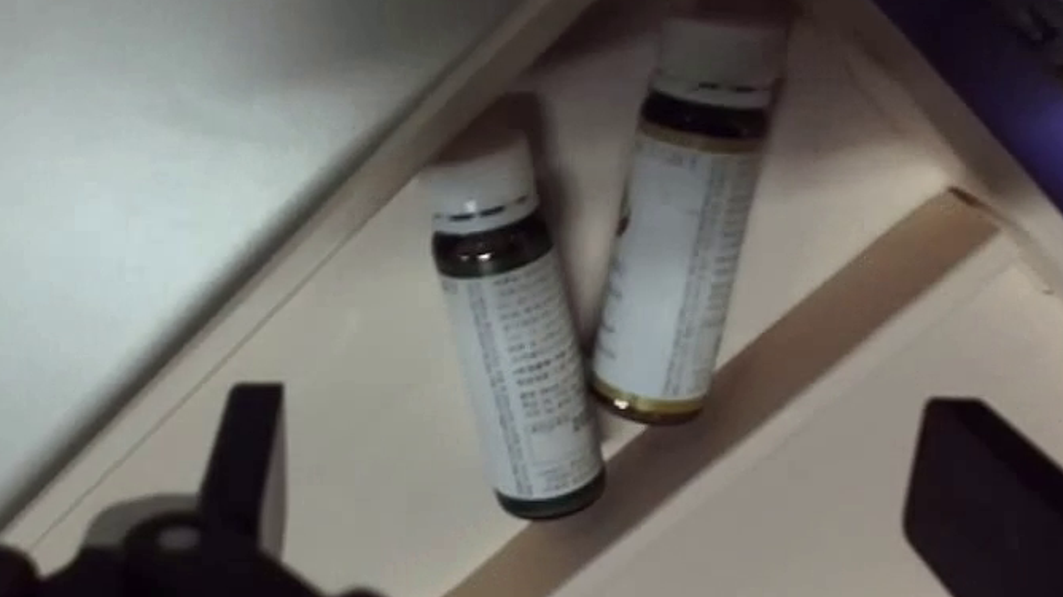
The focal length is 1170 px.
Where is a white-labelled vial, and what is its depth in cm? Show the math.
Position in the image: (530, 376)
Edge pixels: (472, 162), (560, 516)
Apparent size = √((560 - 472)² + (516 - 162)²) = 365 px
Physical size ≈ 7.3 cm
Depth = focal length · physical size / apparent size = 1170 · 7.3 / 365 = 23.4 cm
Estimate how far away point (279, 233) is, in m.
0.244
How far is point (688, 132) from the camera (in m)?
0.211
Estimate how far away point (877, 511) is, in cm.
25.5
